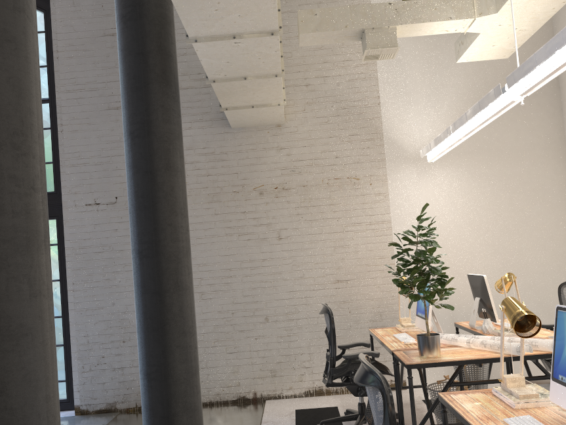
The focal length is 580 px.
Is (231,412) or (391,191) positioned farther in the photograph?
(391,191)

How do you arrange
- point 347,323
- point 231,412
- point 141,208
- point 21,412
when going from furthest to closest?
point 347,323
point 231,412
point 141,208
point 21,412

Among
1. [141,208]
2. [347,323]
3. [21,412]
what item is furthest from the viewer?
[347,323]

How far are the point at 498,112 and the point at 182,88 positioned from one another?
12.1 ft

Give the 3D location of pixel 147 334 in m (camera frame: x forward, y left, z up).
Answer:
(4.95, 1.16, -1.05)

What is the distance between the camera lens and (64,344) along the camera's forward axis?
660 centimetres

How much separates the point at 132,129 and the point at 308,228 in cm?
225

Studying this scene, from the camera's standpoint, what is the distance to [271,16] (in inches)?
142

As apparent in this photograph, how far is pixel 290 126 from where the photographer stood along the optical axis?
6.49 meters

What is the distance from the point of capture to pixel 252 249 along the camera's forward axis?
6.39 m

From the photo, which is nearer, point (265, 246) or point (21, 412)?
point (21, 412)

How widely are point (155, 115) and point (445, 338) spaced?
3.04 meters

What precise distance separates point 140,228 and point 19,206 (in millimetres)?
2998

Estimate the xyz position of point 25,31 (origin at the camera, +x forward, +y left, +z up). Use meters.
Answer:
(2.17, 0.96, 0.67)

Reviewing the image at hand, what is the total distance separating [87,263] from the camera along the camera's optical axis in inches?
252

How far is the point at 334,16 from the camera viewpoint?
4.19 metres

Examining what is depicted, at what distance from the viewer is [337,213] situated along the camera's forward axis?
641cm

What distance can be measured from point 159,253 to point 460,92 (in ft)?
12.4

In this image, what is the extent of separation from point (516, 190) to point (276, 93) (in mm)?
2957

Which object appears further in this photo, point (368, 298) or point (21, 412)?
point (368, 298)

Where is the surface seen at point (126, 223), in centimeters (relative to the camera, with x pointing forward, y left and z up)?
(644, 174, -12)

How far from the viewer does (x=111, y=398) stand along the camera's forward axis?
6288 millimetres

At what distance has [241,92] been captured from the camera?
5158 mm
